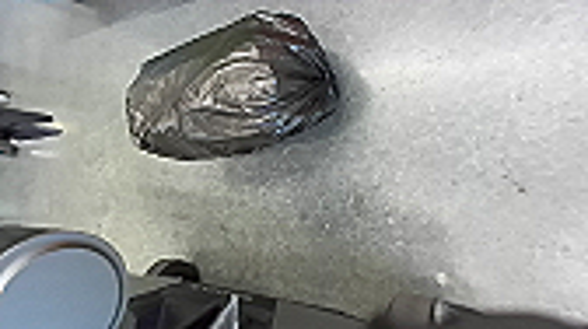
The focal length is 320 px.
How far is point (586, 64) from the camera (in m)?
0.415
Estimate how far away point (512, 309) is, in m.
0.448
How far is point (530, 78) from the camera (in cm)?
44.9
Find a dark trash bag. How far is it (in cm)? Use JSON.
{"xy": [232, 92], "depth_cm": 46.2}
